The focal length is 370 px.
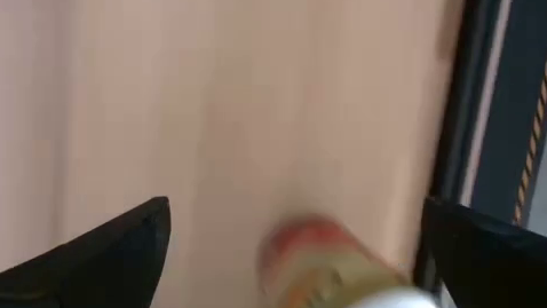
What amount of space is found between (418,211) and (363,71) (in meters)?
0.127

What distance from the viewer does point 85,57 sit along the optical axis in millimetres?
199

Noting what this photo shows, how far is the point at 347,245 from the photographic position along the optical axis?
0.192m

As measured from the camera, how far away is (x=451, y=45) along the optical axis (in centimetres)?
27.5

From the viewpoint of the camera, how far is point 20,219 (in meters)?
0.205

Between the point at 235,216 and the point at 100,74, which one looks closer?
the point at 100,74

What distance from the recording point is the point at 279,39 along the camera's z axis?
220 mm

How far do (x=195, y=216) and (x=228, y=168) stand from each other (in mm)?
36

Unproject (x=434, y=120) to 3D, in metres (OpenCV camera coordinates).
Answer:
(0.122, -0.025, 0.283)

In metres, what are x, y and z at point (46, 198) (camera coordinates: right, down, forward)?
(-0.128, 0.025, 0.206)

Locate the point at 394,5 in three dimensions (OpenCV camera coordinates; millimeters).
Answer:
(77, -95, 234)

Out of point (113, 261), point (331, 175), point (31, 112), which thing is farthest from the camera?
point (331, 175)

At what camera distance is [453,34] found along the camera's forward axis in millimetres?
274

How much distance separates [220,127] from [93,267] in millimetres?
159

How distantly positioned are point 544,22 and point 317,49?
200mm

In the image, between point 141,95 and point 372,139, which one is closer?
point 141,95

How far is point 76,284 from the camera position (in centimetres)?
6.1

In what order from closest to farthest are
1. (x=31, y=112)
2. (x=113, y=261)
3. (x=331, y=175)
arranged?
1. (x=113, y=261)
2. (x=31, y=112)
3. (x=331, y=175)

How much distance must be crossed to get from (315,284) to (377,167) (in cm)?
11.5

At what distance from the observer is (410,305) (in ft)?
0.493

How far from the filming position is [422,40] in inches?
10.04

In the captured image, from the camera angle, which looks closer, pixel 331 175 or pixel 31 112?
pixel 31 112

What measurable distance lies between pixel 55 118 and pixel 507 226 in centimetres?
21.2
